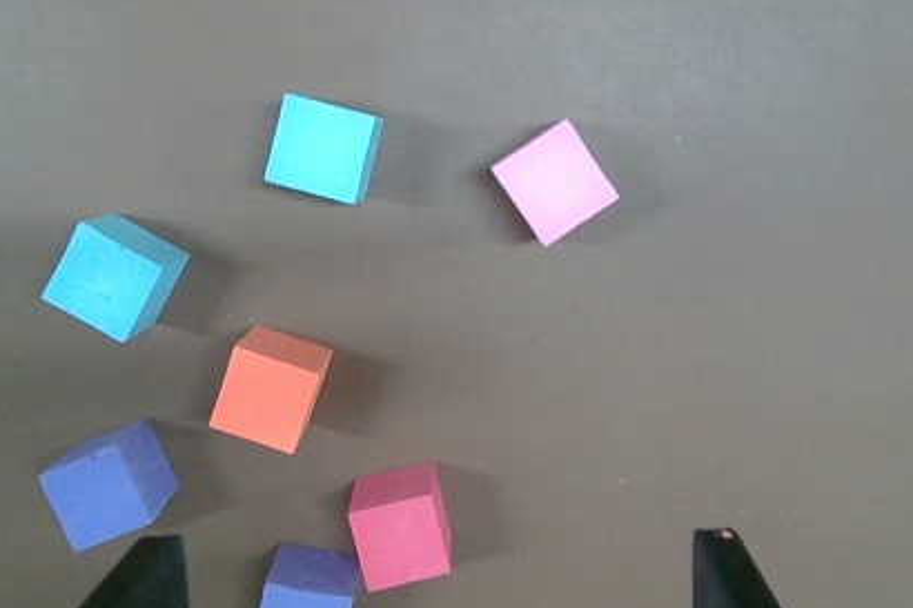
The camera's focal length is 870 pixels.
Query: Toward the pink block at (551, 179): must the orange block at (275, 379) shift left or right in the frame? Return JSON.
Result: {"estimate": "right"}
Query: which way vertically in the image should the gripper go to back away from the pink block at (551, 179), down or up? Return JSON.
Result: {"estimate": "down"}
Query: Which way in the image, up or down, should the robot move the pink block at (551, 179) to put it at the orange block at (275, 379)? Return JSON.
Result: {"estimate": "down"}
